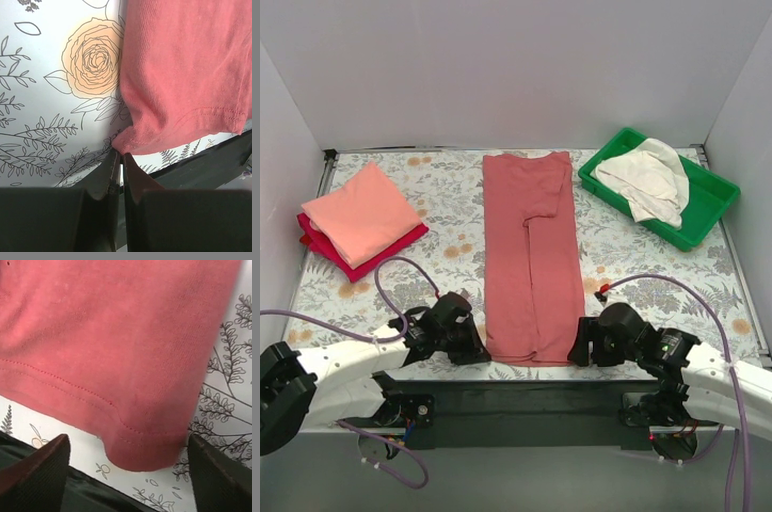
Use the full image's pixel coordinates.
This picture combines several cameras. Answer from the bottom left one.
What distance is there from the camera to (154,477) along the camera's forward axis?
167 millimetres

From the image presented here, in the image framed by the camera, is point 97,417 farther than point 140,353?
Yes

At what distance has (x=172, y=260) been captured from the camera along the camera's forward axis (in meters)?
0.115

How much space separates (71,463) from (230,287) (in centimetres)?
13.5

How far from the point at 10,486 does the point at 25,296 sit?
10.8 cm

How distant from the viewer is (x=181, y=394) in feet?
0.415

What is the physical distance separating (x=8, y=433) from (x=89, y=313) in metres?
0.109

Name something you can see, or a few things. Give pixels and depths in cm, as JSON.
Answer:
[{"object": "brick-red t-shirt", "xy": [99, 304], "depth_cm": 15.1}]

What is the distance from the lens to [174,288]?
4.53 inches

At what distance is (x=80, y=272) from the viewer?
0.147 m

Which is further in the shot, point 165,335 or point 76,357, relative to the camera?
point 76,357

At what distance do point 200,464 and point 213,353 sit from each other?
48 millimetres

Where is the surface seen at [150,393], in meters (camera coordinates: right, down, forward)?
(0.010, 0.003, 0.127)

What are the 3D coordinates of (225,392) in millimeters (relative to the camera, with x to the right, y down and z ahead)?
(44, 3, 137)

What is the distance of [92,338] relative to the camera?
0.518 feet

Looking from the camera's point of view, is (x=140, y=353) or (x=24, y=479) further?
(x=140, y=353)

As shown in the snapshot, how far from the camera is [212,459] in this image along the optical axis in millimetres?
108

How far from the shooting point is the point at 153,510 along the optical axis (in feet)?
0.579
